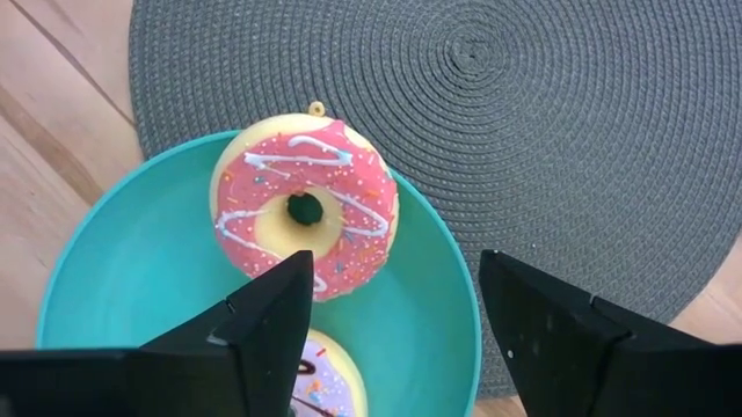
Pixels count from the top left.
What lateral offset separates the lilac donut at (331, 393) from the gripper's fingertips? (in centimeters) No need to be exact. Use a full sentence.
Taken left-right from the claw, the lilac donut at (331, 393) is located 3 cm left.
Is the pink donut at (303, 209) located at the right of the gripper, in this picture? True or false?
False
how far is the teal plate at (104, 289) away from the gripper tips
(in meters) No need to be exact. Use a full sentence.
The straight-line distance between the gripper tips and the teal plate at (104, 289) is 0.16 m.
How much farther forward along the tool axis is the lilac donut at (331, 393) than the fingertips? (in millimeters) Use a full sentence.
In the pointing direction, the distance still to close between the jaws and the lilac donut at (331, 393) is 31 mm.
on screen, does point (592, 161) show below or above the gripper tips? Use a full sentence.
Point (592, 161) appears above the gripper tips in the image.
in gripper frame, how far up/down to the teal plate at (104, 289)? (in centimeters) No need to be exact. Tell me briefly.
It's 5 cm down.
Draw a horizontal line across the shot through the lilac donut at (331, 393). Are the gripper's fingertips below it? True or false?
False.
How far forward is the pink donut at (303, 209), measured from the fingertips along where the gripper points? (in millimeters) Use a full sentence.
The remaining forward travel before the fingers are even with the pink donut at (303, 209) is 65 mm.
